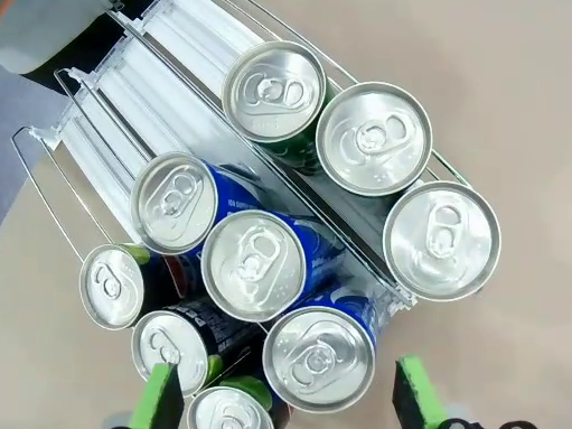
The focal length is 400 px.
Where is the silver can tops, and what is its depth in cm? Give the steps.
Location: (252, 266)
Edges: (219, 224), (287, 306)
Span in the image = √((287 − 219)² + (306 − 224)²) = 107 px
True span ≈ 5.0 cm
Depth = focal length × true span ÷ span in the image = 400 × 5.0 ÷ 107 = 18.7 cm
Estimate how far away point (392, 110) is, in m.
0.169
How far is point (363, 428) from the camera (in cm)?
31.3
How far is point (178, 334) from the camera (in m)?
0.212
